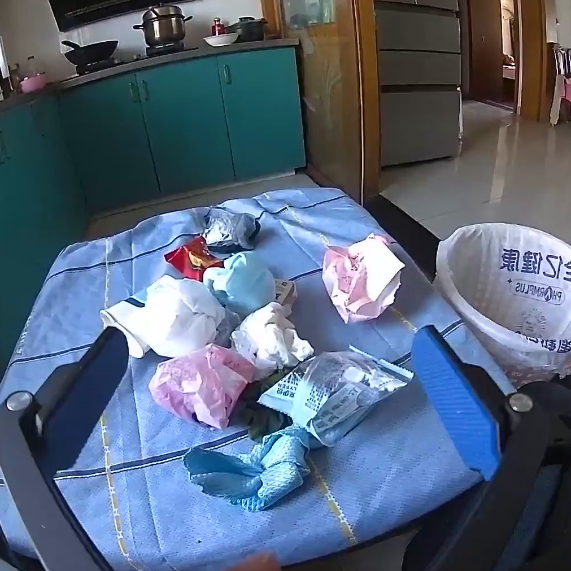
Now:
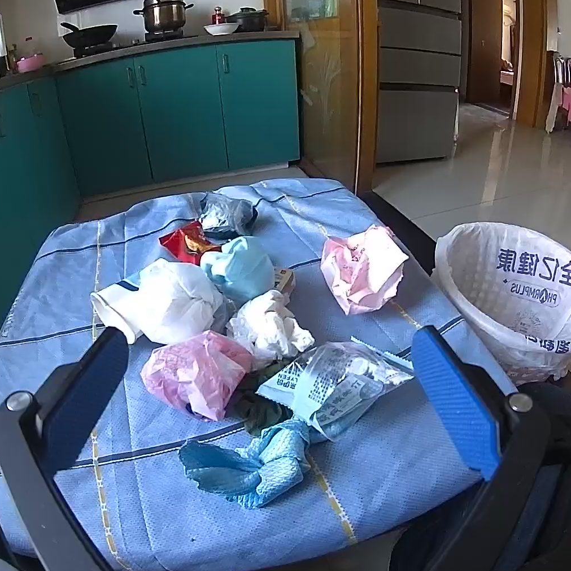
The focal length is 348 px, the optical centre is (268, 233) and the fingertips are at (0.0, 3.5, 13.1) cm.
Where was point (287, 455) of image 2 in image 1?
[286, 460]
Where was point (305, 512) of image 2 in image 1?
[304, 515]
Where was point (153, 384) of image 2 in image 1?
[161, 396]
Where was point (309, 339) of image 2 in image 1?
[308, 348]
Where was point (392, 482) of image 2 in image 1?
[389, 486]
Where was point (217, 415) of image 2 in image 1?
[221, 424]
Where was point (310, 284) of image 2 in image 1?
[311, 294]
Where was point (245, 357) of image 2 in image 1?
[247, 368]
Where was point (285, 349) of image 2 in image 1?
[285, 359]
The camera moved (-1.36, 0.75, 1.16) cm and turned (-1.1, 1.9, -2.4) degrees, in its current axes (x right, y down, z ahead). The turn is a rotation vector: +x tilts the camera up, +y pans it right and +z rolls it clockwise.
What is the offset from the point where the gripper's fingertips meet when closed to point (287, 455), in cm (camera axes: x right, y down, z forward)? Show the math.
Match in image 1: (286, 460)
Lens distortion: too large to triangulate
Estimated depth ≈ 19.8 cm
Right of the camera ≈ 1.3 cm
Down from the camera ≈ 14.8 cm
From the fingertips = (right, down, depth) - fingertips = (1.3, 14.8, 19.8) - (0.0, 3.5, 13.1) = (1.3, 11.3, 6.7) cm
Would the fingertips close on that exact spot? no
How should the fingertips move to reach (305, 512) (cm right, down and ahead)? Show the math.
Match in image 1: (304, 515)
Lens distortion: too large to triangulate
Estimated depth ≈ 17.9 cm
Right of the camera ≈ 2.5 cm
Down from the camera ≈ 19.0 cm
From the fingertips = (right, down, depth) - fingertips = (2.5, 19.0, 17.9) - (0.0, 3.5, 13.1) = (2.5, 15.5, 4.8) cm
Would the fingertips close on that exact spot? no
